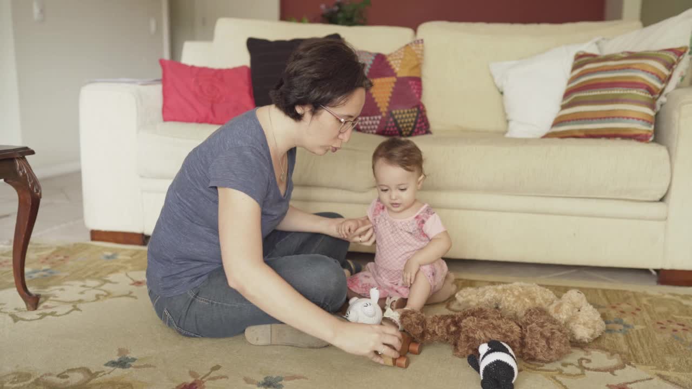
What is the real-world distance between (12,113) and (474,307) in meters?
3.47

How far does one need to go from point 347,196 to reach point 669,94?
1.27 m

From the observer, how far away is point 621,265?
2.12 m

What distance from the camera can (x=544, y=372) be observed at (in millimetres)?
1370

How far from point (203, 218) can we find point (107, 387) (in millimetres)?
423

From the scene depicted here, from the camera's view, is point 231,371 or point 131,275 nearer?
point 231,371

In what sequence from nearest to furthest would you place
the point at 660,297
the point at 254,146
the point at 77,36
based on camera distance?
the point at 254,146, the point at 660,297, the point at 77,36

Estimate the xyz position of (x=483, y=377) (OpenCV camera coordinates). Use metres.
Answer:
(0.30, 0.40, 1.27)

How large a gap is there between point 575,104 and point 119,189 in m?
1.91

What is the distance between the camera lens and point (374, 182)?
2186mm

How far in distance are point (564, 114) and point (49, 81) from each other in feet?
11.4

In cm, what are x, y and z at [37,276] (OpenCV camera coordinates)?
(-106, 28, 202)

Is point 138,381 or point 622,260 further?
point 622,260

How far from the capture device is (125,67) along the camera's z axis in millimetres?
5180

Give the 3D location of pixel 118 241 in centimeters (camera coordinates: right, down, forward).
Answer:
(-97, 20, 251)

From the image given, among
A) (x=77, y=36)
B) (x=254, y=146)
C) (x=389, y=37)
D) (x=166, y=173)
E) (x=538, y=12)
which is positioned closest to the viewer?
(x=254, y=146)

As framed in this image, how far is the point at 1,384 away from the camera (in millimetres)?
1268

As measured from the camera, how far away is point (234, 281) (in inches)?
46.6

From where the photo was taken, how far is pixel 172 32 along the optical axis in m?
6.33

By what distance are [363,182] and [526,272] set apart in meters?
0.71

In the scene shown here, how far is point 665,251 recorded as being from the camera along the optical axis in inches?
81.9

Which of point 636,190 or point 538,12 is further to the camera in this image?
point 538,12

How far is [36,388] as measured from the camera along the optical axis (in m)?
1.26
